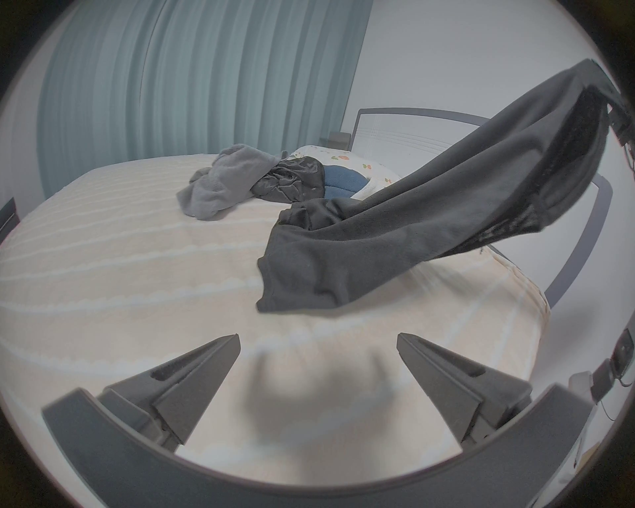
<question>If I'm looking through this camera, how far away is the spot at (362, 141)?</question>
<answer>around 105.3 centimeters</answer>
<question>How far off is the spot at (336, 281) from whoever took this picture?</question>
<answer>around 15.9 centimeters</answer>
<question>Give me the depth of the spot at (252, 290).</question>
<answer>around 18.2 centimeters</answer>
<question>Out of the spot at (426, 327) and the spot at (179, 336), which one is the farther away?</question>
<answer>the spot at (426, 327)</answer>
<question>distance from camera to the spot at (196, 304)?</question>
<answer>around 15.0 centimeters</answer>
